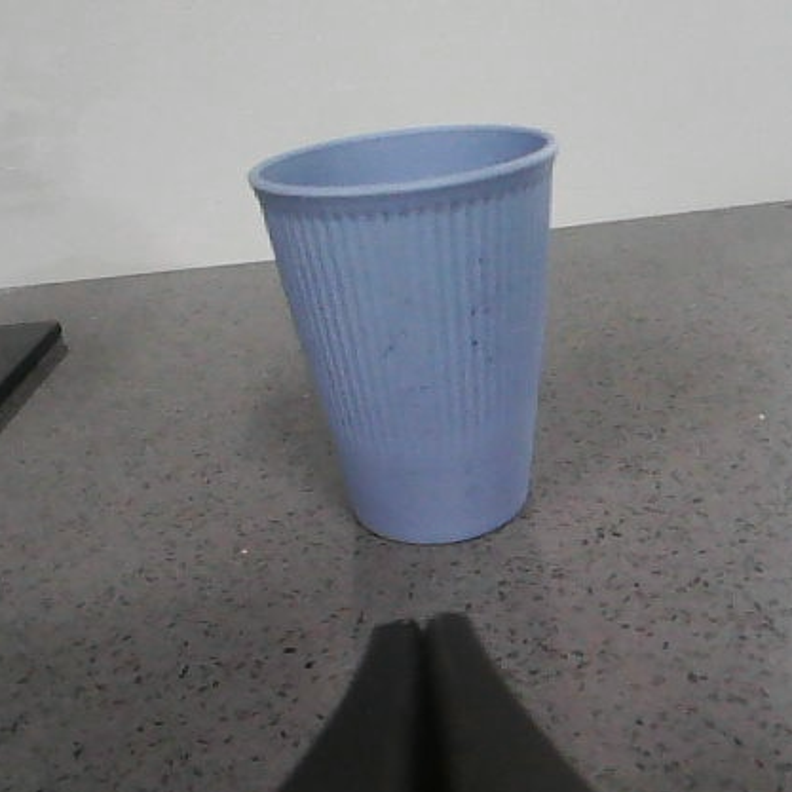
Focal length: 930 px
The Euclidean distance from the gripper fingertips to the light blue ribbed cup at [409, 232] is 5.1 inches.
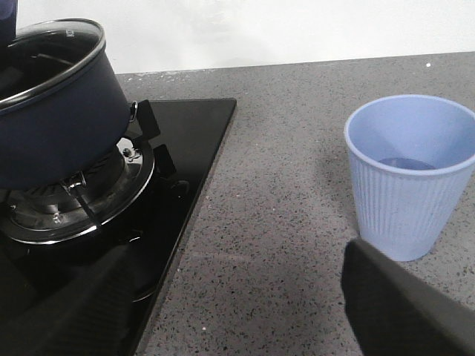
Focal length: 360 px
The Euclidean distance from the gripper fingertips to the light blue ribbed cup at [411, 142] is 8.4 inches.
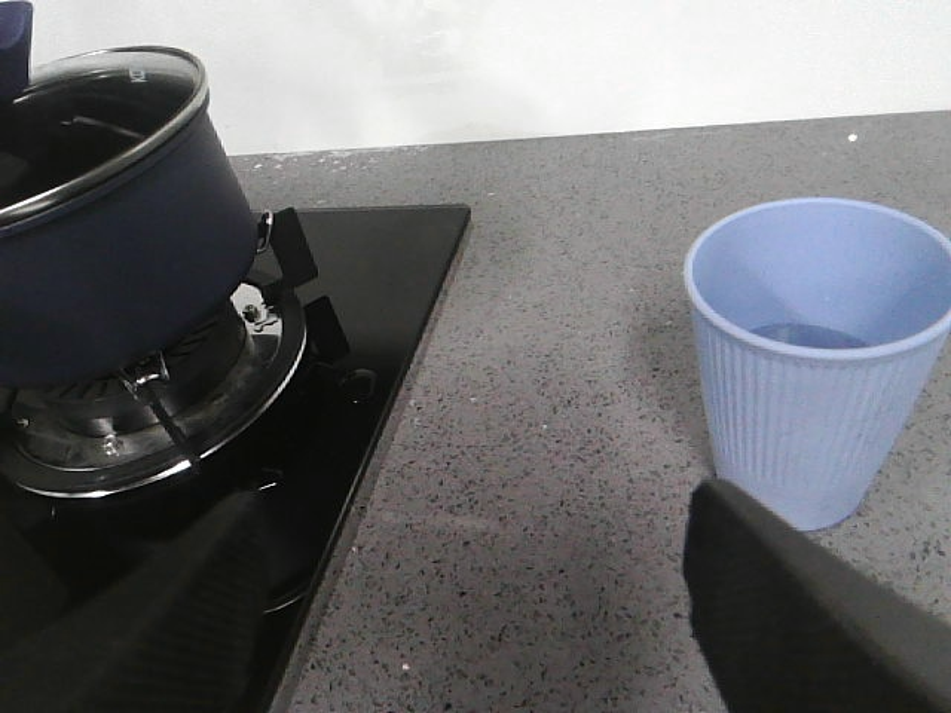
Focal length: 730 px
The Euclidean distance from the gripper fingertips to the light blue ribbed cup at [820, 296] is 8.4 inches.
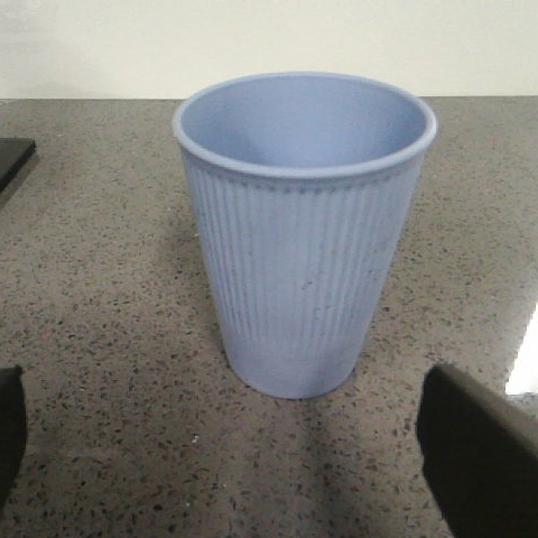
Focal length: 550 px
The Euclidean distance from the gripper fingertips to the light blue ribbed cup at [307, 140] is 4.9 inches.
